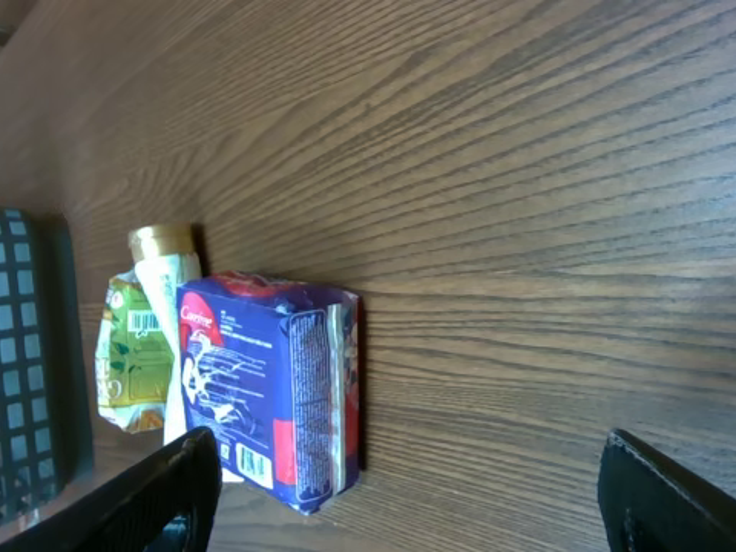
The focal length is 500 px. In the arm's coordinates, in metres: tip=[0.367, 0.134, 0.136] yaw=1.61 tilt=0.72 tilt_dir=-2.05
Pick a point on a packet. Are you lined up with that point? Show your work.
Packet: at (269, 362)
Going straight down, the gripper lands at: (615, 330)
Gap right in the picture ≈ -0.162 m
Gap up in the picture ≈ -0.031 m
Picture right, in the arm's axes = (cos(yaw), sin(yaw)) = (cos(1.61), sin(1.61)) = (-0.039, 0.999)
Picture up, in the arm's axes = (-sin(yaw), cos(yaw)) = (-0.999, -0.039)
Move = gap right * picture right + gap up * picture up = -0.162 * (-0.039, 0.999) + (-0.031) * (-0.999, -0.039) = (0.037, -0.161) m
Target = tip + move = (0.367, 0.134) + (0.037, -0.161) = (0.404, -0.027) m
Length of the move = sqrt(0.037^2 + (-0.161)^2) = 0.165 m
Lined up (within 0.02 m)? 0.165 >= 0.02, so no
